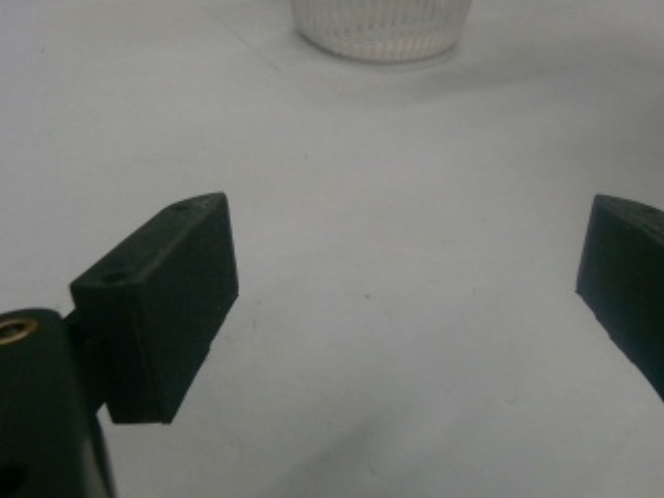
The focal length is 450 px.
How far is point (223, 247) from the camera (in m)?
0.098
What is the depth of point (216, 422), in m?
0.132
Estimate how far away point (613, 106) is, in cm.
31.1
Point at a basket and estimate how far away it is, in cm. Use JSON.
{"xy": [382, 28], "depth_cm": 28.1}
